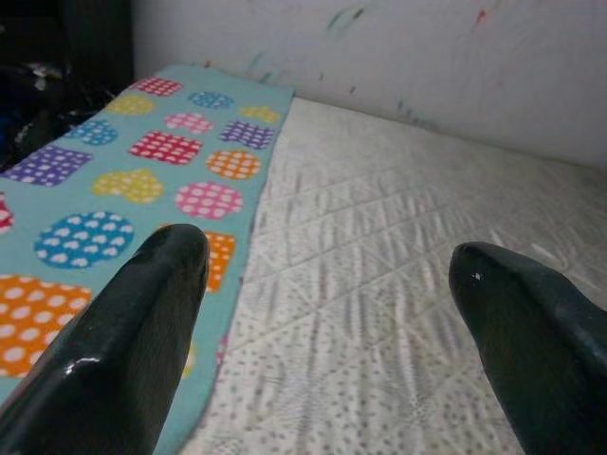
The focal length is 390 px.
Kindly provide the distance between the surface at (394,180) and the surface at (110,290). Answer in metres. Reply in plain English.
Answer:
That's roughly 1.000 m.
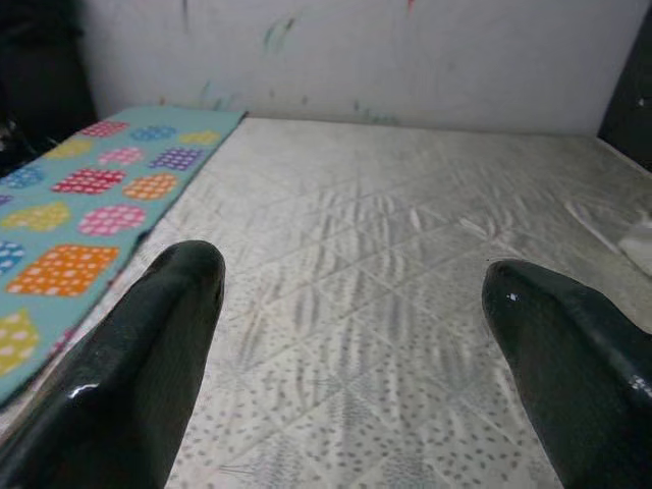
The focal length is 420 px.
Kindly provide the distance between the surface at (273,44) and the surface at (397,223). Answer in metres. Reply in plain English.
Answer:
That's roughly 0.873 m.
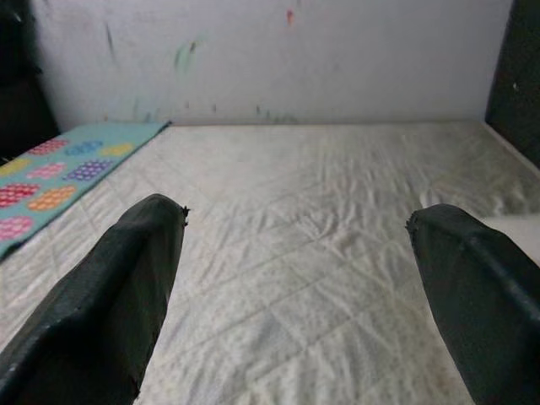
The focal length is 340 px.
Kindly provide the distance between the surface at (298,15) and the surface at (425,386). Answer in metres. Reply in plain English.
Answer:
That's roughly 1.177 m.
